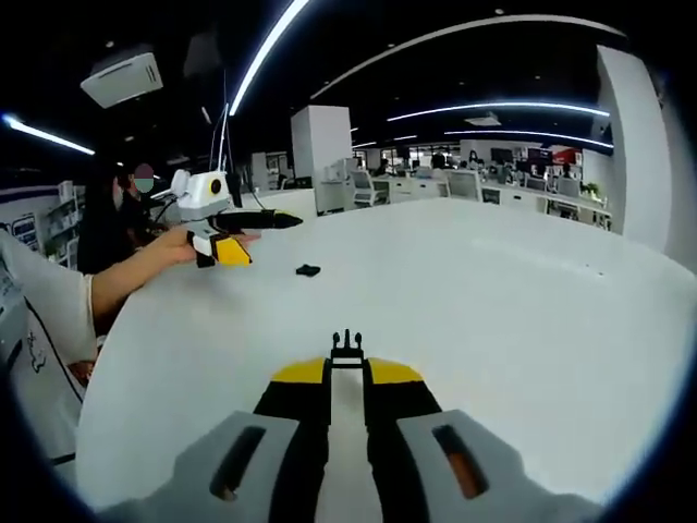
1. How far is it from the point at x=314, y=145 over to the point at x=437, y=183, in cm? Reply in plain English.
A string stretched from the point at x=314, y=145 to the point at x=437, y=183 would measure 295.5cm.
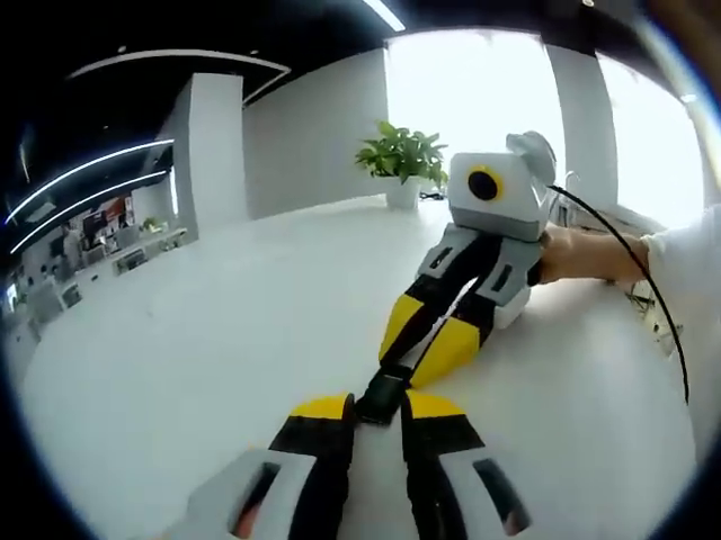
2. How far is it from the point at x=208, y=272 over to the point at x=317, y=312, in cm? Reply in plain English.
A string stretched from the point at x=208, y=272 to the point at x=317, y=312 would measure 26.9cm.
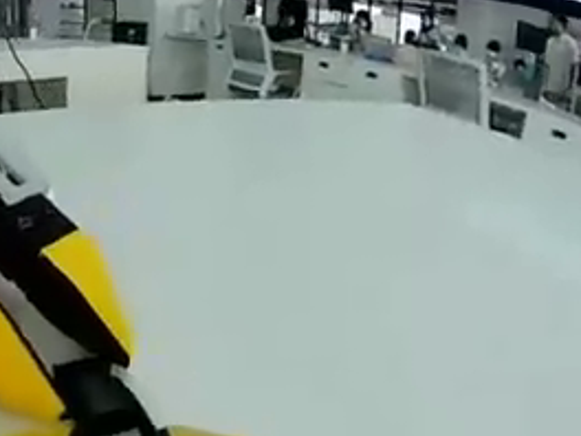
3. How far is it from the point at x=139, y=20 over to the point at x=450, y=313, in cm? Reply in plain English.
A string stretched from the point at x=139, y=20 to the point at x=450, y=313 would measure 497.8cm.
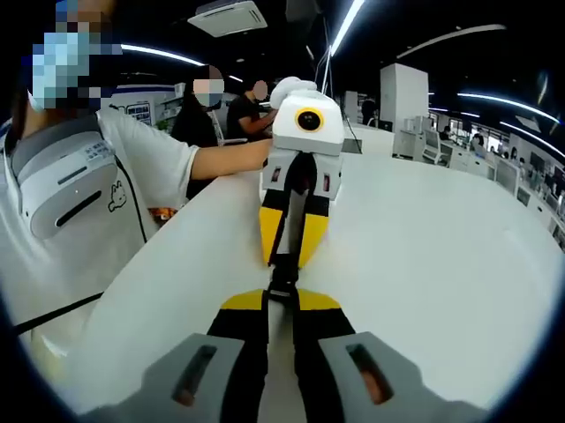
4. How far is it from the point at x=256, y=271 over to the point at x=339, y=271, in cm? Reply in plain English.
A string stretched from the point at x=256, y=271 to the point at x=339, y=271 would measure 7.7cm.
